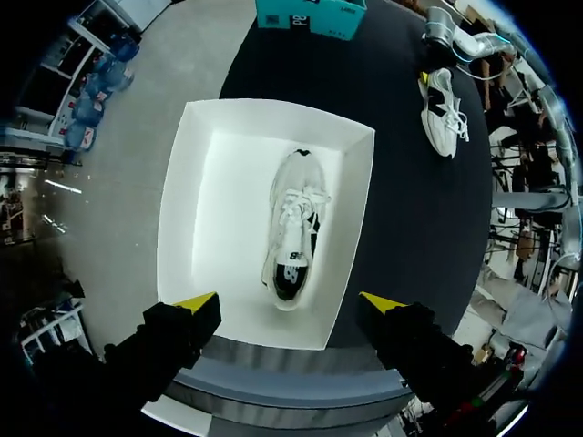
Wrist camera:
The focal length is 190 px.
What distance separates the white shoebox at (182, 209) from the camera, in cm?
32.2 centimeters from the camera.
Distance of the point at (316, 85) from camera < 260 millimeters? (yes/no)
no
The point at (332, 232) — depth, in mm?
It's 393 millimeters away.
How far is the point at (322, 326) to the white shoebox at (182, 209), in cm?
Close to 34.1 centimeters.
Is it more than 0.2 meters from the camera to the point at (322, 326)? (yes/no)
yes
